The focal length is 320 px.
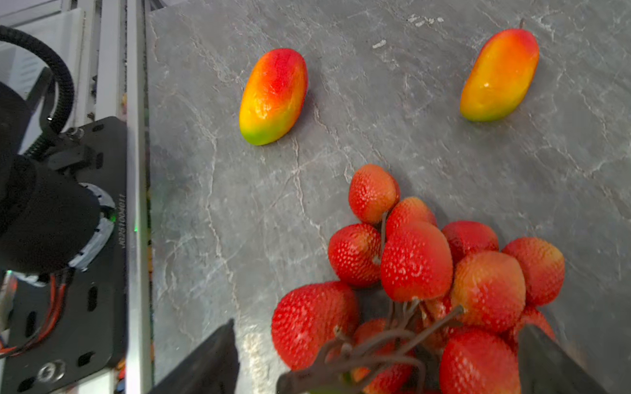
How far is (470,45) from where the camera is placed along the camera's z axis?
27.9cm

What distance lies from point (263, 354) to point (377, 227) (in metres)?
0.10

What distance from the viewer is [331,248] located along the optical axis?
0.21m

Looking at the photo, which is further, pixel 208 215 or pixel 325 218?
pixel 208 215

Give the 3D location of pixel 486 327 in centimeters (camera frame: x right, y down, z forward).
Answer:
(8.2, 5.8, 14.9)

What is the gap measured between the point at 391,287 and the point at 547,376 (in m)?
0.09

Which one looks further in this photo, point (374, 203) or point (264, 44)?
point (264, 44)

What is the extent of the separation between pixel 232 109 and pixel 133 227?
11.9 centimetres

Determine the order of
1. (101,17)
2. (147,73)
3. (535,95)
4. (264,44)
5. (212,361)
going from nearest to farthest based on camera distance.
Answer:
(212,361) < (535,95) < (264,44) < (147,73) < (101,17)

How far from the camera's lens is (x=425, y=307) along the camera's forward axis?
16.2 cm

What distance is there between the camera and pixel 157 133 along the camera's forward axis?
1.065ft

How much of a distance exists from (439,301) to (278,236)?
0.13 meters

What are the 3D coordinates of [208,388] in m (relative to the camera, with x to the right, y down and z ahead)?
(-0.026, 0.046, 0.097)

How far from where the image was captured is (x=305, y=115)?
0.960 ft

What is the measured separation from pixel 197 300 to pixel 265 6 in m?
0.29

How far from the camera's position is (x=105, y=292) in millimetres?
262

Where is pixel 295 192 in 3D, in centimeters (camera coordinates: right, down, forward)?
(-1.3, -0.5, 26.6)

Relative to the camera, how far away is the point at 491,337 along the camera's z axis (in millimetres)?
147

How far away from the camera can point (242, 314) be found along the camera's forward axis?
9.48 inches

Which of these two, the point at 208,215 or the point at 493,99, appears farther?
the point at 208,215

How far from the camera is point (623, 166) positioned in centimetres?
20.4

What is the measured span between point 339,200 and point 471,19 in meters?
0.22

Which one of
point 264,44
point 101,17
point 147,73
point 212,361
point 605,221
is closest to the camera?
point 212,361
